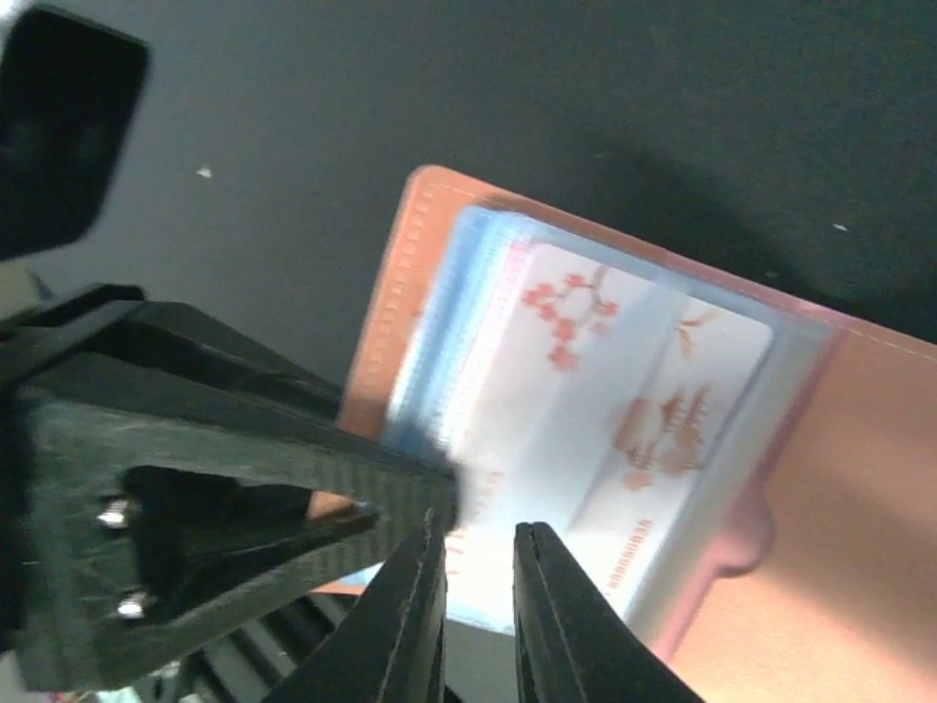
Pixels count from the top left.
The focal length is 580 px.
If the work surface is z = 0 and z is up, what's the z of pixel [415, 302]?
0.054 m
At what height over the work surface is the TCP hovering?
0.065 m
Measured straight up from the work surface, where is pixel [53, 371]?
0.103 m
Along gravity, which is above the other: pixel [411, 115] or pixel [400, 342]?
pixel [400, 342]
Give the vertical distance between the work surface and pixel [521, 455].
0.036 m
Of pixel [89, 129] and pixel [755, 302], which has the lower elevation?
pixel [755, 302]
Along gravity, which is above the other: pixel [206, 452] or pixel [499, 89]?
pixel [206, 452]
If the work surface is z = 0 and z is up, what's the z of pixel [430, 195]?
0.056 m
